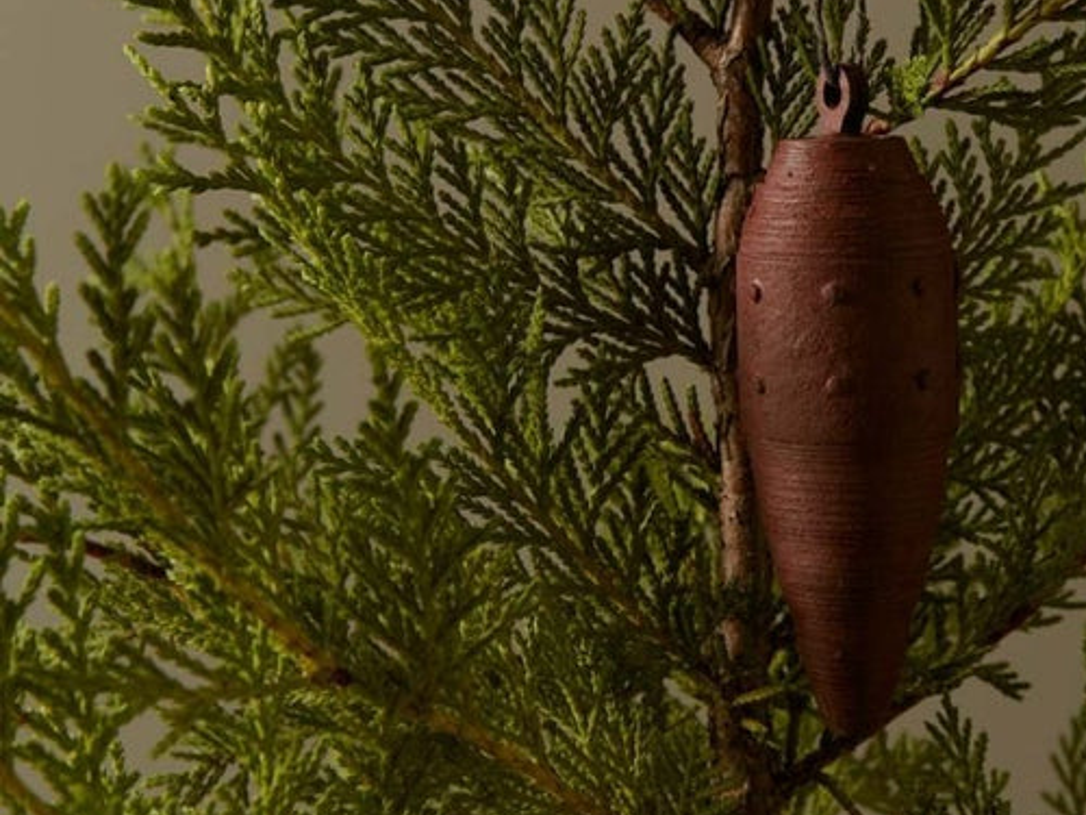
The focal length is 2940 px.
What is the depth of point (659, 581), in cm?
49.3
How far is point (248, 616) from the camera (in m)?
0.433
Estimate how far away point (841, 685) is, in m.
0.442
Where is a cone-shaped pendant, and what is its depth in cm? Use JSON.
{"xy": [848, 394], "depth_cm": 42.4}
